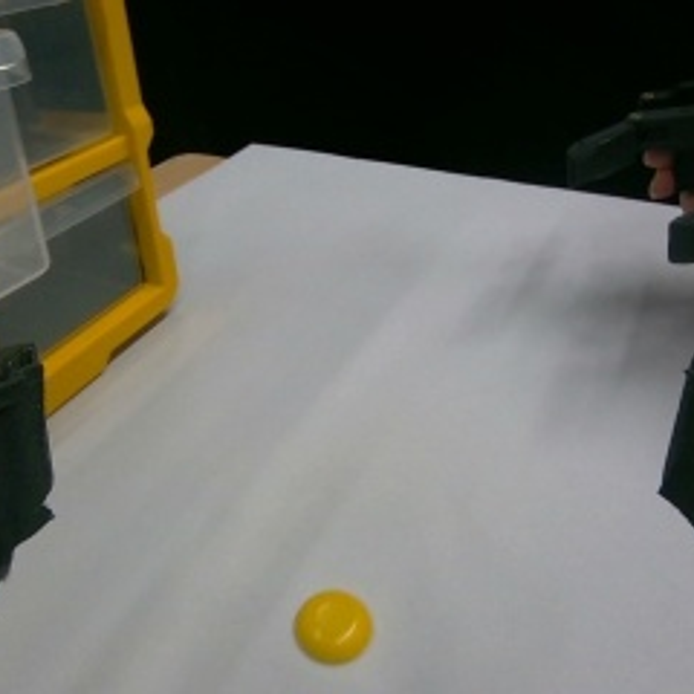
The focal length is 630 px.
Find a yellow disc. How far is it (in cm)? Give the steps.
Location: (333, 626)
Opposite edges: (293, 628), (374, 628)
Apparent span = 374 - 293 = 81 px
True span: about 3.0 cm
Depth = focal length * true span / apparent span = 630 * 3.0 / 81 = 23.3 cm
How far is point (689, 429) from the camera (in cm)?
8.4
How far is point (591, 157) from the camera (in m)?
0.345
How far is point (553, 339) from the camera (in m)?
0.376
